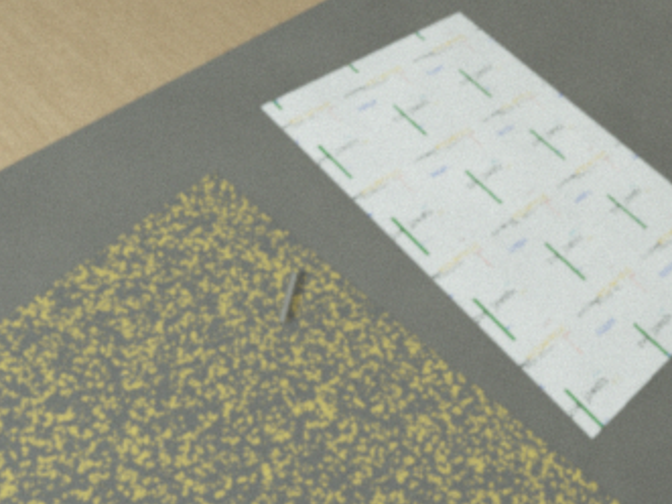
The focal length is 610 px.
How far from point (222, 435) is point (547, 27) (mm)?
446

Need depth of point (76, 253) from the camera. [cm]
34.4

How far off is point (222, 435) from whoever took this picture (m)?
0.301

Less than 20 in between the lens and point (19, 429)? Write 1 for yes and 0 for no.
1

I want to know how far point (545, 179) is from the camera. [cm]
45.2

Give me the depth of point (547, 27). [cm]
55.7

